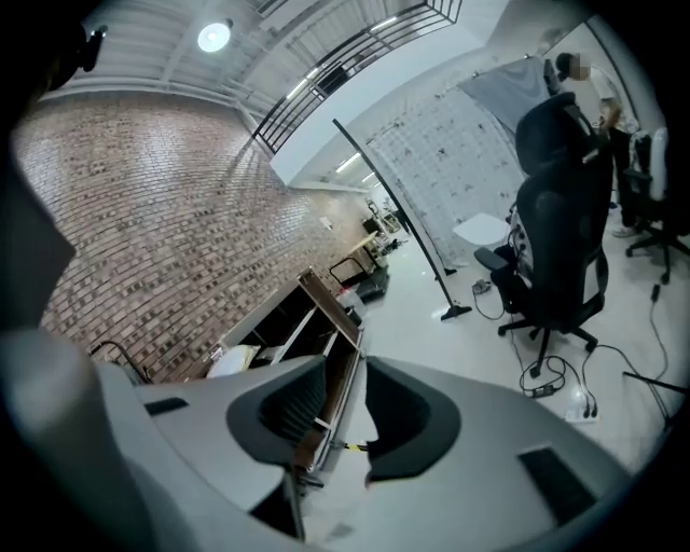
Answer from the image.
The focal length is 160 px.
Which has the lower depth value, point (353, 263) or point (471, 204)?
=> Point (471, 204).
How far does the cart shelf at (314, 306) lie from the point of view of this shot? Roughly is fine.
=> 133 cm.
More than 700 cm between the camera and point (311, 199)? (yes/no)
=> No.
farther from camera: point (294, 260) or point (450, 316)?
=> Point (294, 260).
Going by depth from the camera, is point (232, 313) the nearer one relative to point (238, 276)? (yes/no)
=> Yes.
